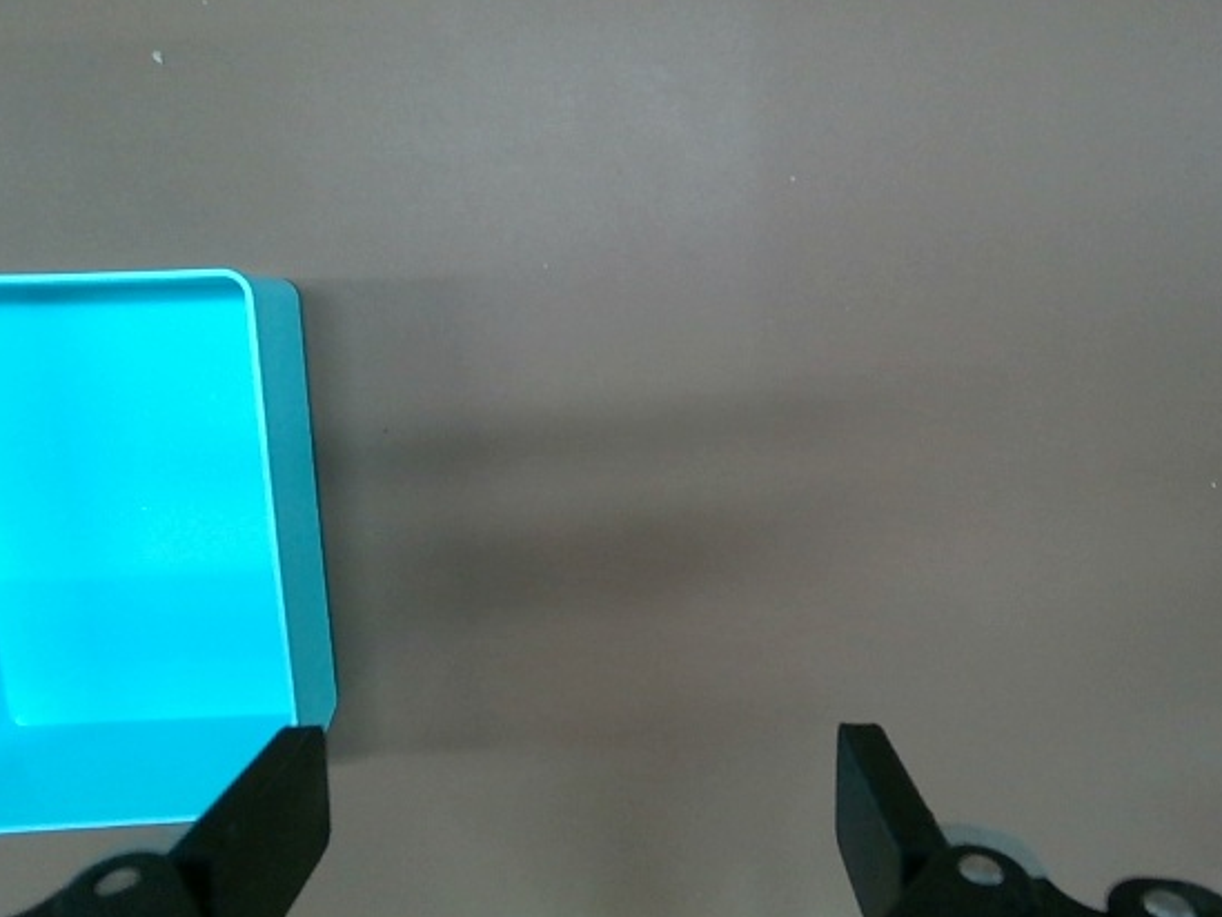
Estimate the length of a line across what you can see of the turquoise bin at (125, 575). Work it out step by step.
True size ≈ 32.9 cm
Edge pixels: (115, 274), (129, 821)
Apparent size = √((129 − 115)² + (821 − 274)²) = 547 px
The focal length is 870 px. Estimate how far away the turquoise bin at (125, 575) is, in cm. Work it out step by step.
Depth = focal length × true size ÷ apparent size = 870 × 32.9 ÷ 547 = 52.3 cm
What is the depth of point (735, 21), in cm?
52.2
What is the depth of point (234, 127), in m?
0.518
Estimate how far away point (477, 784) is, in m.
0.622
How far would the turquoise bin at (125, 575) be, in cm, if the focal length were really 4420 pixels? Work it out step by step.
Depth = focal length × true size ÷ apparent size = 4420 × 32.9 ÷ 547 = 265.8 cm
